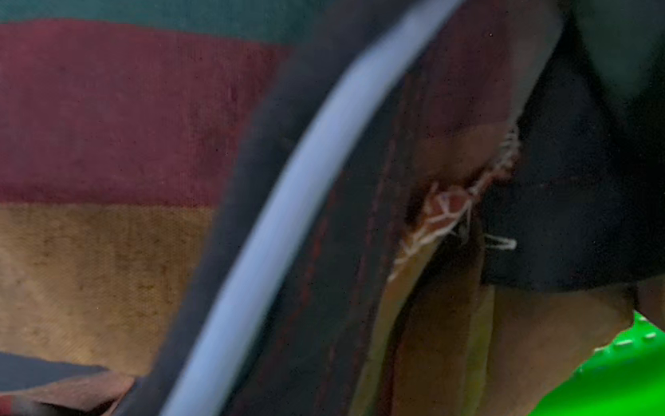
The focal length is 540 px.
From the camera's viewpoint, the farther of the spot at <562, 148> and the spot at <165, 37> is the spot at <562, 148>.
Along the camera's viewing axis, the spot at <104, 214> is 11.1 centimeters out.
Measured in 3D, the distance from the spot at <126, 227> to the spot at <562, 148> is 9.9 centimeters.
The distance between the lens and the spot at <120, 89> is 10.7 centimeters.
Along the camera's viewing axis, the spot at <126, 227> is 11.1 centimeters out.
